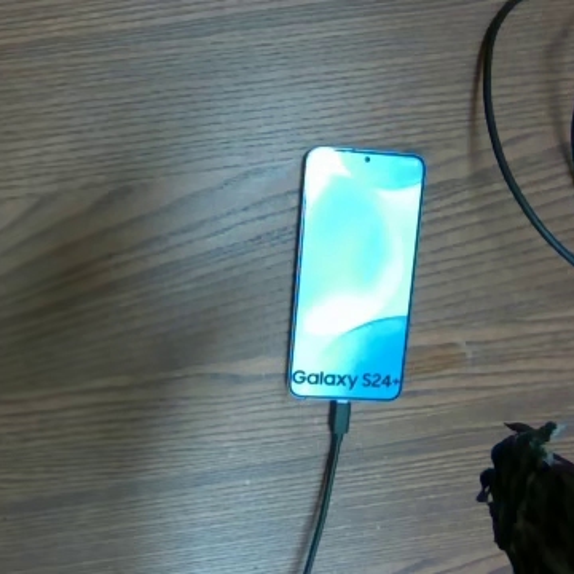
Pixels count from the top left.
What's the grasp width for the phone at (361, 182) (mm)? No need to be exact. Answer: 74 millimetres
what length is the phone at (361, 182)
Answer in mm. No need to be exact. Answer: 158 millimetres
